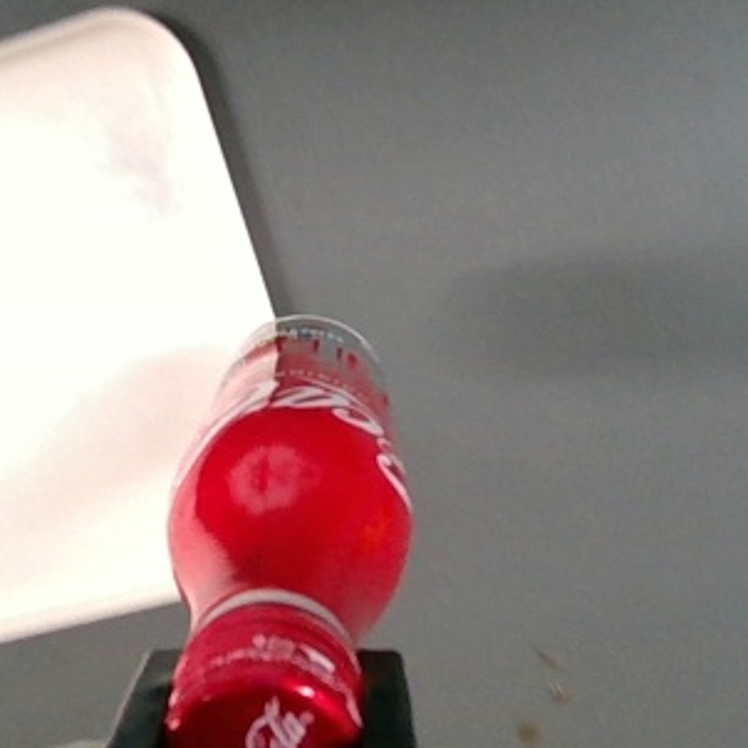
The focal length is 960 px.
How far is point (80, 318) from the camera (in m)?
0.440
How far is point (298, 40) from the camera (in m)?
0.399
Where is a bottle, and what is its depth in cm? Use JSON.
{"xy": [288, 528], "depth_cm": 16.7}
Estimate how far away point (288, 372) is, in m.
0.218
